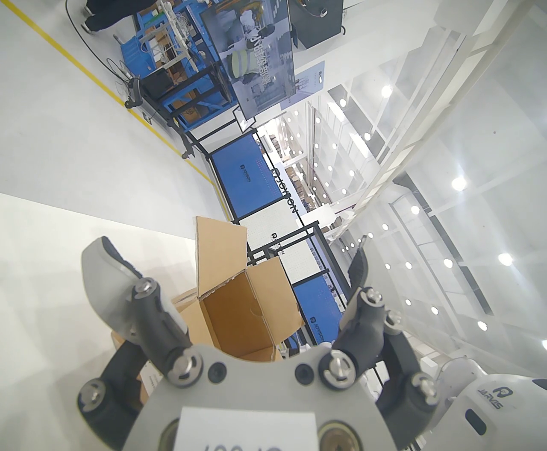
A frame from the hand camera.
Give me the width of the blue sign near [244, 173], please.
1. 2.89 m 2. 1.59 m 3. 0.48 m 4. 0.87 m
=> 4.
Find the distance between the blue sign near [244, 173] and the camera.
1. 3.67 m 2. 1.79 m 3. 0.87 m
=> 1.
